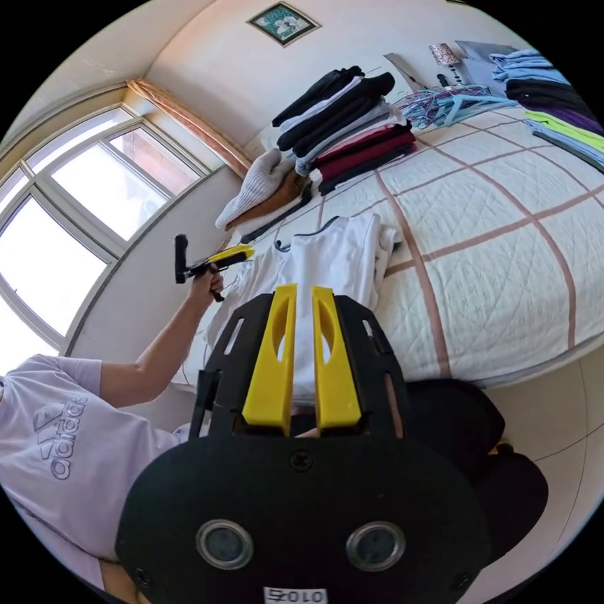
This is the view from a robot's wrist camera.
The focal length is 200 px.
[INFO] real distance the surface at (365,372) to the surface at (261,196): 681 millimeters
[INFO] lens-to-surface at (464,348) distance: 162 millimeters
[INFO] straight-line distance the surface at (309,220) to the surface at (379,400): 511 millimeters
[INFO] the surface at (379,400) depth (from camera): 61 millimeters
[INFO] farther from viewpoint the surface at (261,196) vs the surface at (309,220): the surface at (261,196)
